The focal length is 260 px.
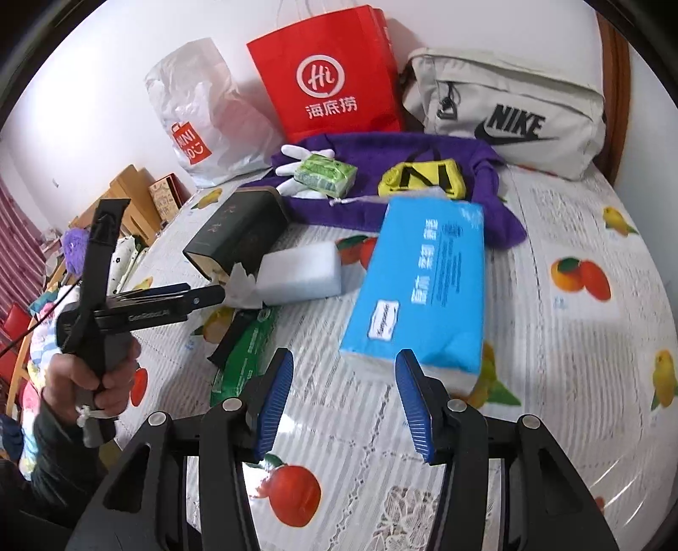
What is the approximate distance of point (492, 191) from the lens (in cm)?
25.2

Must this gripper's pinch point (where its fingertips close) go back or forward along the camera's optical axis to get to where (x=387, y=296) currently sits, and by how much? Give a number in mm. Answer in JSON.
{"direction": "forward", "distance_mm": 38}

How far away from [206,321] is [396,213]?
0.788 ft

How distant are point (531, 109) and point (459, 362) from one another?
0.38 meters

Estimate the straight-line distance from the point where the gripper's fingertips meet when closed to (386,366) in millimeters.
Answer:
37

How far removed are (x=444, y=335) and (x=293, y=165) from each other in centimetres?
34.4

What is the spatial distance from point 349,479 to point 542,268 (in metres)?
0.26

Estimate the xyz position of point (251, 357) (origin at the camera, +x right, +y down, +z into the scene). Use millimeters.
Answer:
(-86, 64, 223)

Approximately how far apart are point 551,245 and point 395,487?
0.919 ft

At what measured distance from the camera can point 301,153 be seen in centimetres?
36.9

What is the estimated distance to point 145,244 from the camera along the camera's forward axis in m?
0.96

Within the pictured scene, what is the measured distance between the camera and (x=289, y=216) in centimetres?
32.9

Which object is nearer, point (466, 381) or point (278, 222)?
point (466, 381)

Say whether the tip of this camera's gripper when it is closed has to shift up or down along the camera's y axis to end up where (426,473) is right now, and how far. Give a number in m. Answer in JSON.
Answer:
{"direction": "down", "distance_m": 0.091}

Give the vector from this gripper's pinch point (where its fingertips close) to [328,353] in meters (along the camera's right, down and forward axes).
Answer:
(-0.015, 0.019, 0.089)

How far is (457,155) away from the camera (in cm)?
33.3

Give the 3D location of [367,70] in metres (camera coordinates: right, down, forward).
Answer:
(0.036, -0.353, 0.312)

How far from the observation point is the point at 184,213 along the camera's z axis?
0.49 metres

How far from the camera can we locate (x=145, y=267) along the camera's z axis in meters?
0.40

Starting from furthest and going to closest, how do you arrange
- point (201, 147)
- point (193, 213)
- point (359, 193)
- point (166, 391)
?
point (193, 213) > point (201, 147) > point (359, 193) > point (166, 391)

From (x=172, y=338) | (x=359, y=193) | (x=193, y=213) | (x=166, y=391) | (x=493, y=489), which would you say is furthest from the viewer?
(x=193, y=213)

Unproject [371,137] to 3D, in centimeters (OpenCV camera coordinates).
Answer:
(4.7, -26.0, 39.3)

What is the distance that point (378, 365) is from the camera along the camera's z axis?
0.517 ft

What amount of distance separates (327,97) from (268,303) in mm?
370

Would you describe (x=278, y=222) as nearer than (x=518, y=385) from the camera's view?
No

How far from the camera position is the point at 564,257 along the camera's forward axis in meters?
0.21

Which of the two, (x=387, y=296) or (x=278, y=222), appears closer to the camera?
(x=387, y=296)
